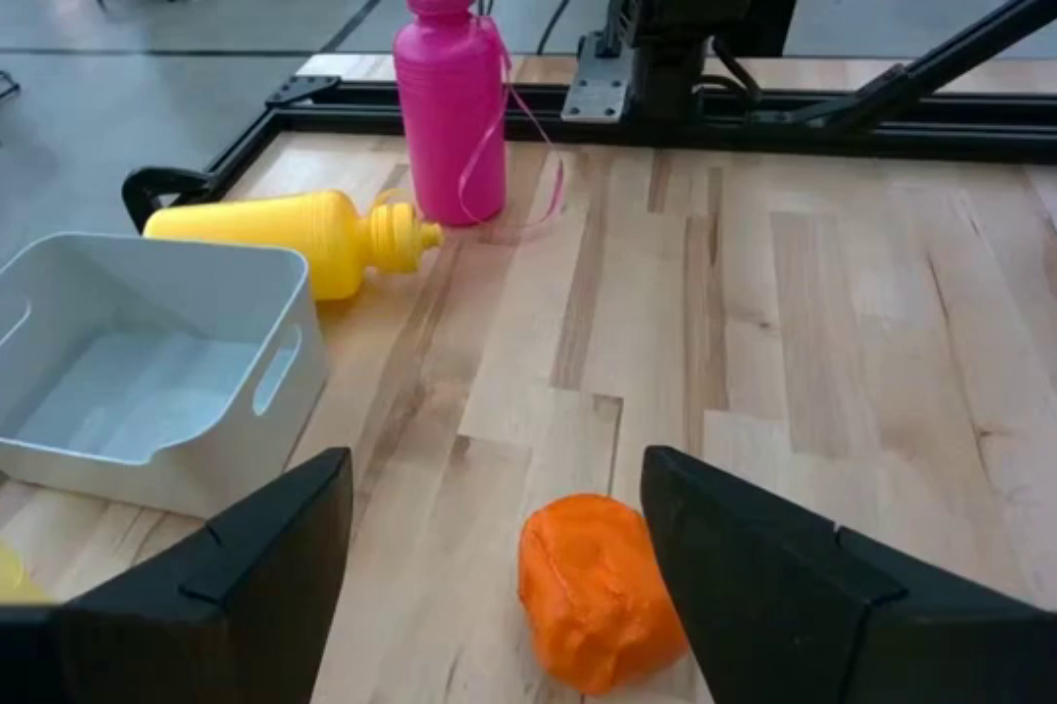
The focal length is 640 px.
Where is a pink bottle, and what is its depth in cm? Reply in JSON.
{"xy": [448, 48], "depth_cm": 39.7}
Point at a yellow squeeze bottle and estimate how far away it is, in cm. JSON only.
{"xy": [312, 224], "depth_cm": 40.6}
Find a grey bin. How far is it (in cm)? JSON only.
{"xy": [120, 371], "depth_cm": 41.6}
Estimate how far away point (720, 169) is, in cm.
50.5
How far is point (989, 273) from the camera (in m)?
0.398
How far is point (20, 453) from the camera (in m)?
0.318
